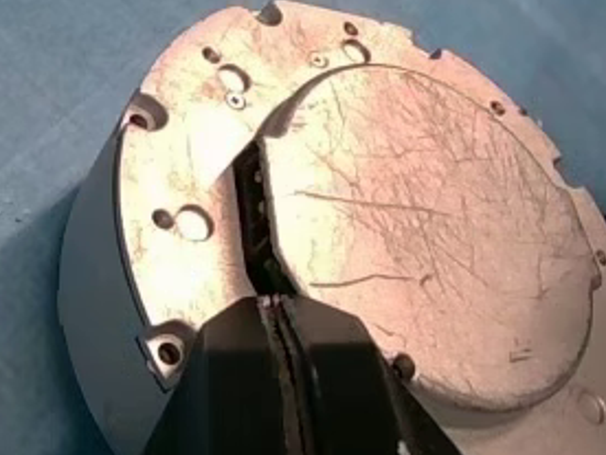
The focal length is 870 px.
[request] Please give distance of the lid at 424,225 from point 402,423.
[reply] 2.1 inches
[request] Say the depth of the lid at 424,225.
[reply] 4.8 inches
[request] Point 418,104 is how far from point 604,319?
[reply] 1.8 inches
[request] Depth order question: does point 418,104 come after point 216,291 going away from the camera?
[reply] Yes
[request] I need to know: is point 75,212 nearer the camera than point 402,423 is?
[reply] No
